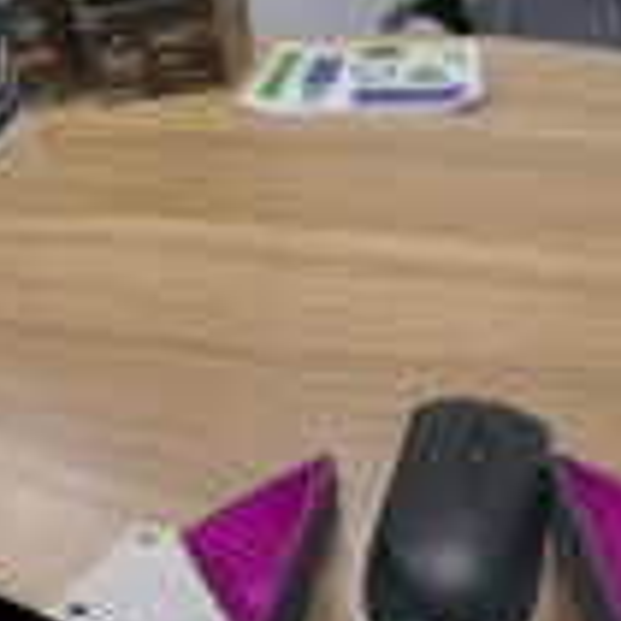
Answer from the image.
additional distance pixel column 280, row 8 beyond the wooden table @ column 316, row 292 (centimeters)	122.6
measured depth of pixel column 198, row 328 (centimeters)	26.7
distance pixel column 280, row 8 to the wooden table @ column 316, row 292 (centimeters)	156.3
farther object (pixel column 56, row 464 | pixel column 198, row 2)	pixel column 198, row 2
